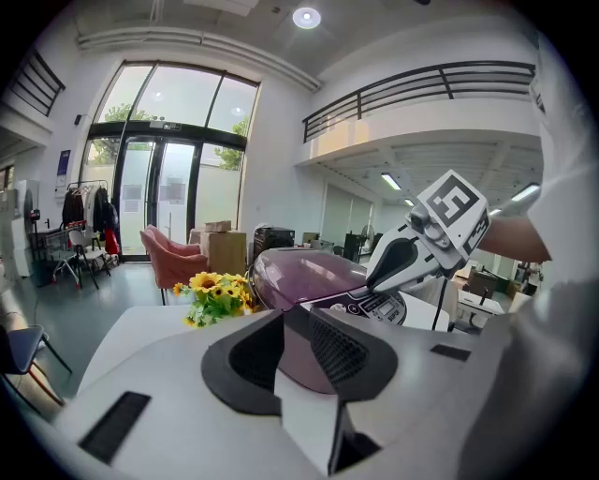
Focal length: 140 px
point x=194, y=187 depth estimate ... 2.35 m.
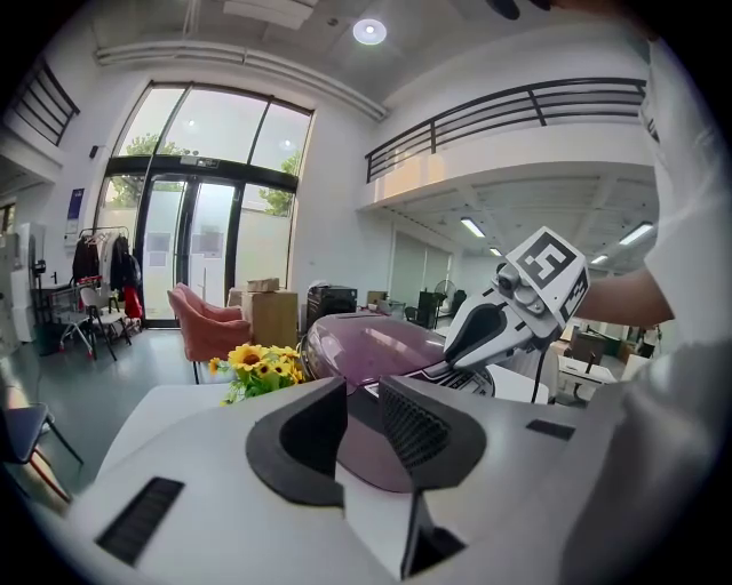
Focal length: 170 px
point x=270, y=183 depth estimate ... 2.50 m.
